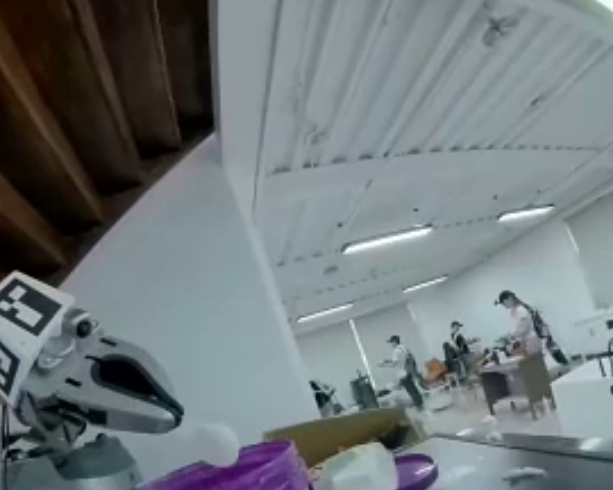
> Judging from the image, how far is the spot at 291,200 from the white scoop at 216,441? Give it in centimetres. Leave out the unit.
272
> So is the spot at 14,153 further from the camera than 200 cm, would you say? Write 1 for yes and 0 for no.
0
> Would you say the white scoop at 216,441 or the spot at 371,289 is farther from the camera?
spot at 371,289
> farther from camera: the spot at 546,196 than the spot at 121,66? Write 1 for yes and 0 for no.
1
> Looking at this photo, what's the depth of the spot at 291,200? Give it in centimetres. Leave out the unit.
292
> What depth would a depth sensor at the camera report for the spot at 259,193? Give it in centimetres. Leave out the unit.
248
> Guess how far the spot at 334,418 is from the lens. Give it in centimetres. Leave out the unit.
107
